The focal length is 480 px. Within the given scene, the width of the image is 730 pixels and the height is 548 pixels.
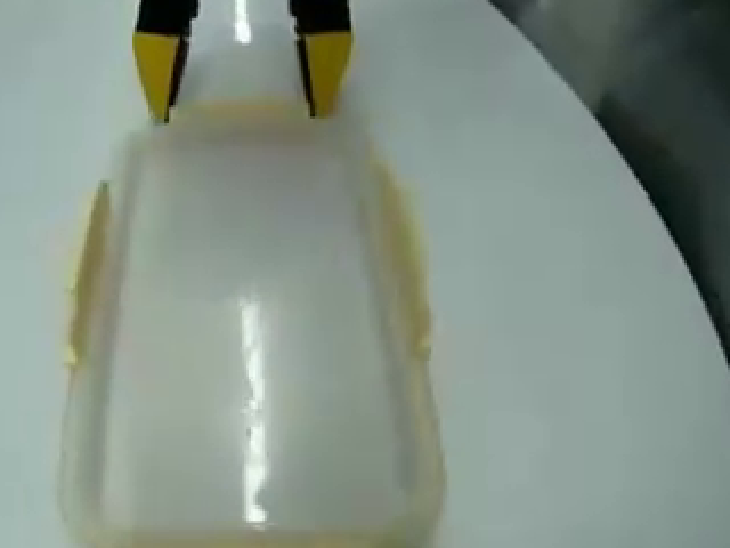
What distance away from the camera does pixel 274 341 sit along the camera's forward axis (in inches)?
5.88

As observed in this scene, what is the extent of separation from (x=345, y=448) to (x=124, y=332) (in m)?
0.08

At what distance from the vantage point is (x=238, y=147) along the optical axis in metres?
0.20

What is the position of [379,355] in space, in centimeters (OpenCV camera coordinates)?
(0.5, 2.6, 15.7)

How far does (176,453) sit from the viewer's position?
0.13m

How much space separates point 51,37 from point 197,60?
13.1 centimetres

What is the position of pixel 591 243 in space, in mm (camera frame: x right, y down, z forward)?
(110, -18, 214)

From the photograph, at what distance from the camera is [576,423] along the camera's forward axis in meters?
0.16

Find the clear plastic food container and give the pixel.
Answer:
[252,343]

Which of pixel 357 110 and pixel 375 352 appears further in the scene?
pixel 357 110

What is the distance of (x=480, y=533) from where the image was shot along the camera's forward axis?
129 mm

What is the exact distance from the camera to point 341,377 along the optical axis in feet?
0.49

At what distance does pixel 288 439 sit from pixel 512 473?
73mm

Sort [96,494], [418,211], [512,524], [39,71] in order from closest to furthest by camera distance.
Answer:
[96,494] < [512,524] < [418,211] < [39,71]

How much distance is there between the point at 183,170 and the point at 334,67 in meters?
0.08

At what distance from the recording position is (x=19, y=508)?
0.10 meters

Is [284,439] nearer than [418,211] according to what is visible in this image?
Yes

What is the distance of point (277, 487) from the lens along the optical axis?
0.413ft
